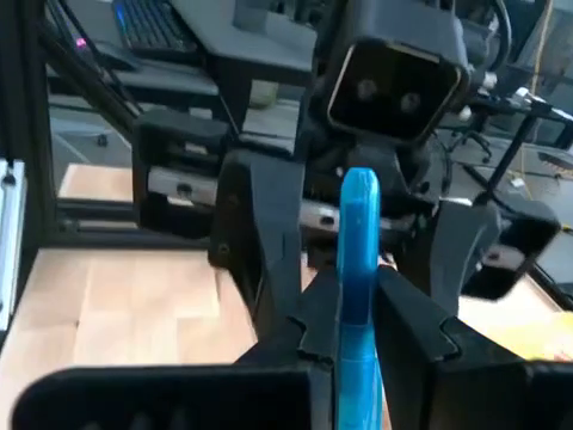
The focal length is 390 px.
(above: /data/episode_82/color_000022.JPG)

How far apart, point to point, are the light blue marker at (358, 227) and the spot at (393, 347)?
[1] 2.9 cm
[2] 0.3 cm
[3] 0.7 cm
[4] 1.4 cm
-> [1] 2.9 cm
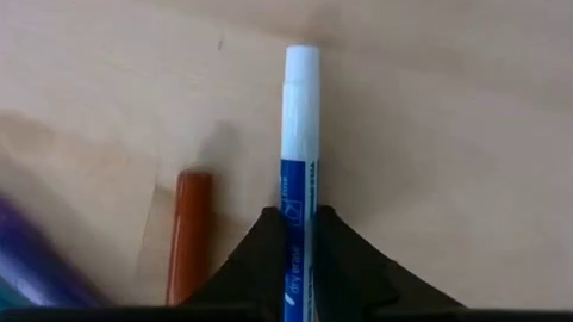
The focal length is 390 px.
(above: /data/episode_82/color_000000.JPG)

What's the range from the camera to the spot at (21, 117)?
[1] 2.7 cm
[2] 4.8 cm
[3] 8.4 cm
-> [3] 8.4 cm
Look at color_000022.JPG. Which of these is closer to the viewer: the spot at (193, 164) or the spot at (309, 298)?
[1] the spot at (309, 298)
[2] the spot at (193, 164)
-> [1] the spot at (309, 298)
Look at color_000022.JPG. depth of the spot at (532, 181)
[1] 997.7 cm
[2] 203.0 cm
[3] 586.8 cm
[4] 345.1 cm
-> [4] 345.1 cm
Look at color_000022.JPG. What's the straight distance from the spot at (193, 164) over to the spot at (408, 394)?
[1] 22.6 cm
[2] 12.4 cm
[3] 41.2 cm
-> [2] 12.4 cm
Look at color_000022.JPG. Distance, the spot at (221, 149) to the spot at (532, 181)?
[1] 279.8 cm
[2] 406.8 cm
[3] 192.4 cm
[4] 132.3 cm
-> [2] 406.8 cm
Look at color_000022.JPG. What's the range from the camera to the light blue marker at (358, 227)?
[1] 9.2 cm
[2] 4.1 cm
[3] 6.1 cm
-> [1] 9.2 cm
